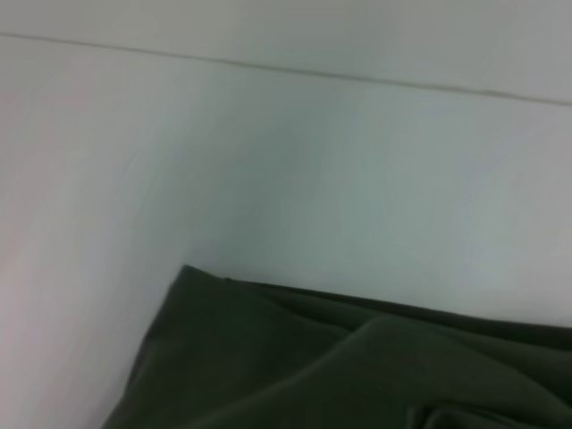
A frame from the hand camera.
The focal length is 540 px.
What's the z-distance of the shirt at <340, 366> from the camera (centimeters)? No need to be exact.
27
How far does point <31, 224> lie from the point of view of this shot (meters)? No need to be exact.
0.40
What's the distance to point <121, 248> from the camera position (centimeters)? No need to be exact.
36
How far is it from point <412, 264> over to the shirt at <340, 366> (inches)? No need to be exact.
3
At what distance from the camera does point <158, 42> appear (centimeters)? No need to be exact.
46
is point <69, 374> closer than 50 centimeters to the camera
yep
